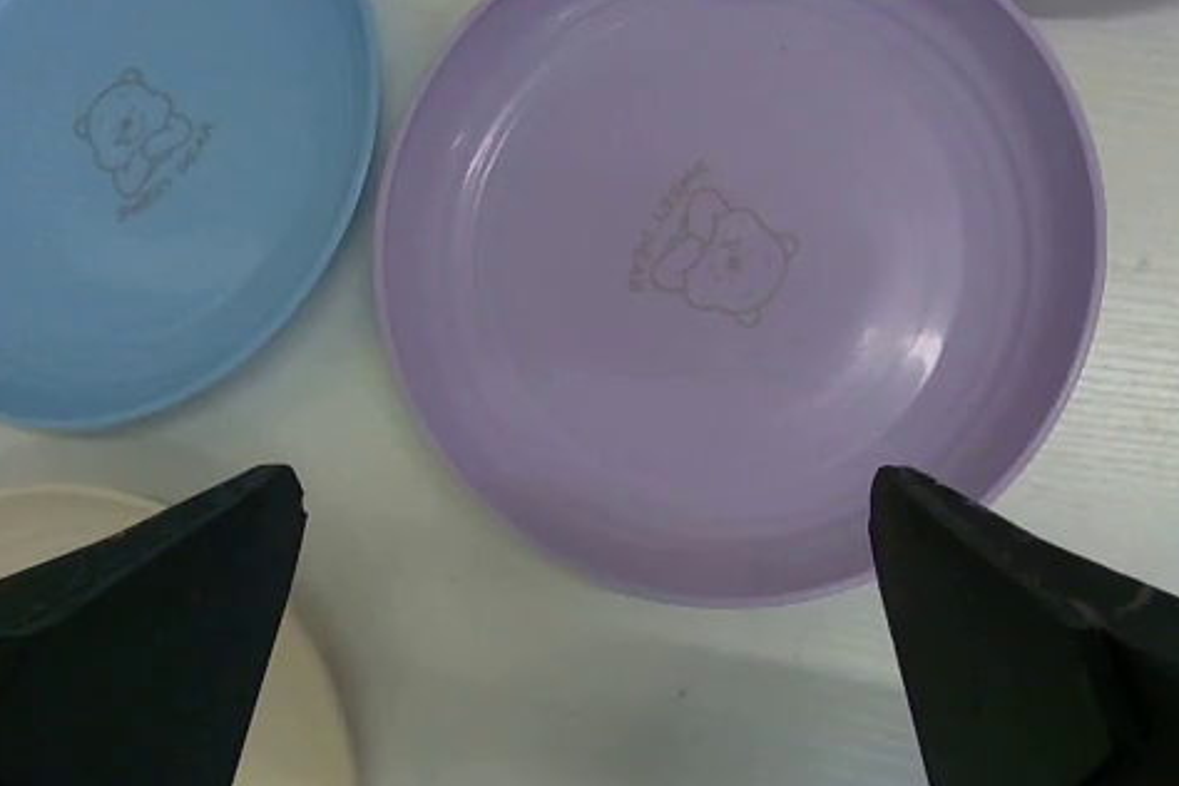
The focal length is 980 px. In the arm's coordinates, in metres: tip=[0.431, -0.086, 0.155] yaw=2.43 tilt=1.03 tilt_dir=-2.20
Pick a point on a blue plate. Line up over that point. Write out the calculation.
Blue plate: pixel (108, 50)
Spot straight below the gripper: (685, 500)
Error right in the image: about -0.191 m
Error up in the image: about 0.153 m
Image right, in the arm's axes = (cos(yaw), sin(yaw)) = (cos(2.43), sin(2.43)) = (-0.757, 0.653)
Image up, in the arm's axes = (-sin(yaw), cos(yaw)) = (-0.653, -0.757)
Move = error right * image right + error up * image up = -0.191 * (-0.757, 0.653) + 0.153 * (-0.653, -0.757) = (0.045, -0.241) m
Goal = tip + move = (0.431, -0.086) + (0.045, -0.241) = (0.476, -0.327) m
Length of the move = sqrt(0.045^2 + (-0.241)^2) = 0.245 m
Lined up before the move (within 0.02 m)? 0.245 >= 0.02, so no
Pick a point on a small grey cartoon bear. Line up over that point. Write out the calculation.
Small grey cartoon bear: pixel (135, 130)
Spot straight below the gripper: (685, 500)
Error right in the image: about -0.180 m
Error up in the image: about 0.125 m
Image right, in the arm's axes = (cos(yaw), sin(yaw)) = (cos(2.43), sin(2.43)) = (-0.757, 0.653)
Image up, in the arm's axes = (-sin(yaw), cos(yaw)) = (-0.653, -0.757)
Move = error right * image right + error up * image up = -0.180 * (-0.757, 0.653) + 0.125 * (-0.653, -0.757) = (0.055, -0.212) m
Goal = tip + move = (0.431, -0.086) + (0.055, -0.212) = (0.486, -0.298) m
Length of the move = sqrt(0.055^2 + (-0.212)^2) = 0.219 m
Lined up before the move (within 0.02 m)? 0.219 >= 0.02, so no
